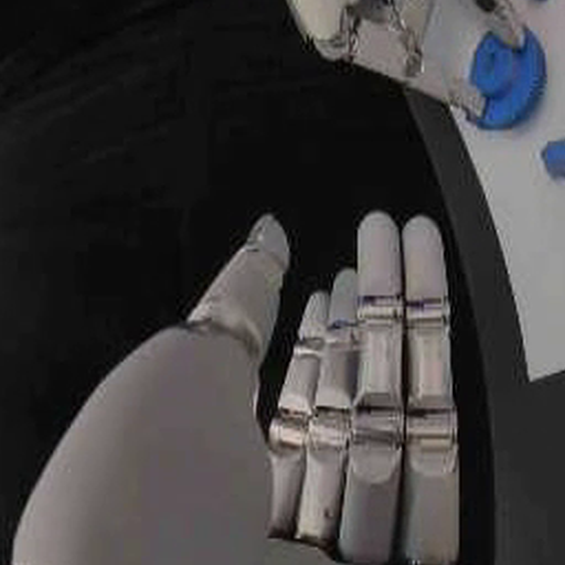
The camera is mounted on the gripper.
Operator: How much distance separates the camera from the point at 5,175? A rough figure will do. Say it as you would aloud.
Robot: eight hundred eighty-nine millimetres
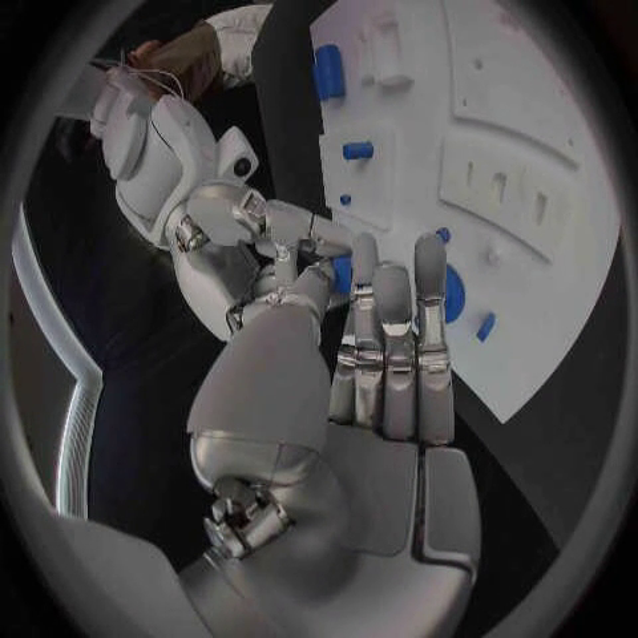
Operator: How much distance separates the camera from the point at 168,323? A rough figure will do. Say it as you would aloud.
Robot: one thousand one hundred twenty-three millimetres
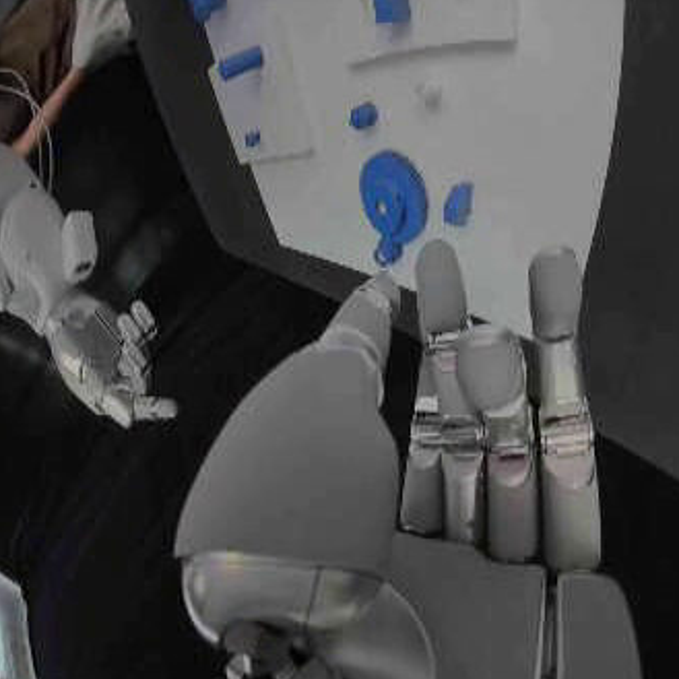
Operator: How much distance separates the camera from the point at 172,207? A rough figure will do. Say it as you would aloud.
Robot: one thousand thirty-nine millimetres
